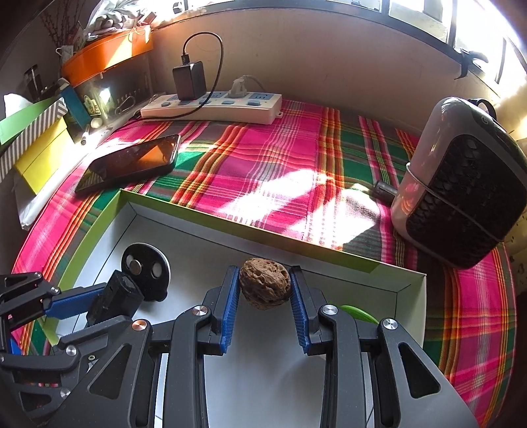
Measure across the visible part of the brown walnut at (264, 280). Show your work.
Real size ≈ 2.9 cm
Edges: (262, 258), (267, 309)
Apparent size = √((267 − 262)² + (309 − 258)²) = 51 px
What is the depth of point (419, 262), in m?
0.14
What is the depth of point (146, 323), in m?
0.07
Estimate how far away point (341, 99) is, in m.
0.32
